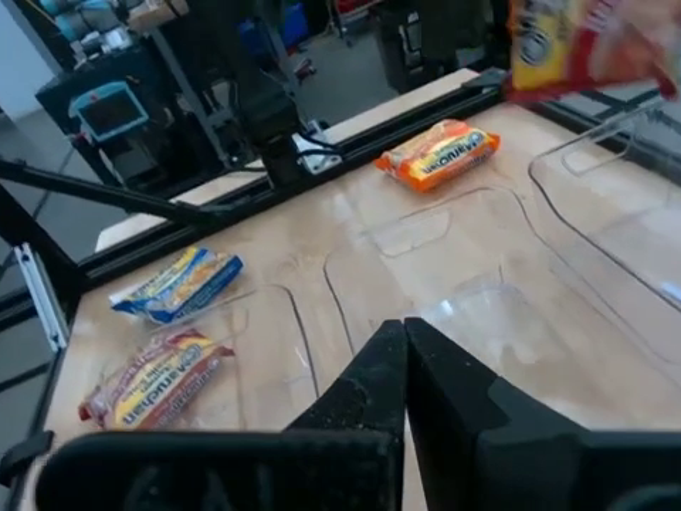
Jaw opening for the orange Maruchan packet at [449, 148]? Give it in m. 0.12
